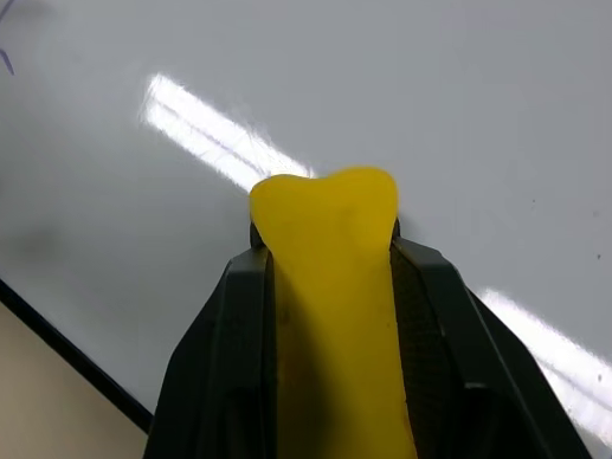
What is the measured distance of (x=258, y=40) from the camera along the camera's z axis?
0.131m

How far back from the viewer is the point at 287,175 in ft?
0.338

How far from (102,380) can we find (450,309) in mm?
82

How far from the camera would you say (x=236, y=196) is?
0.403 feet

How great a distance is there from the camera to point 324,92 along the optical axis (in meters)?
0.126

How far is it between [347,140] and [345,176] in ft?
0.078

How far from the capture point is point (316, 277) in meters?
0.093

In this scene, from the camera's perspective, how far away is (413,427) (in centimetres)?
8.2

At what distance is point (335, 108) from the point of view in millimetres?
125

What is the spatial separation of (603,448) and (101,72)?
0.157 metres

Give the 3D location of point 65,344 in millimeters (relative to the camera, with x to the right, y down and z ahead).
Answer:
(-59, 28, 112)

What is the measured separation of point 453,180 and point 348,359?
0.180 feet

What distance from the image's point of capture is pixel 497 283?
111 millimetres

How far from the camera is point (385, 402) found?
0.086 m

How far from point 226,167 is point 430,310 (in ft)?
0.237

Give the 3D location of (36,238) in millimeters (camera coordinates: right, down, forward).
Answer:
(-72, 2, 120)

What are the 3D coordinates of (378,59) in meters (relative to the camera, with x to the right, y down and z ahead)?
(0.020, -0.047, 0.127)

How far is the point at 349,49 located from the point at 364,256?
0.065 metres
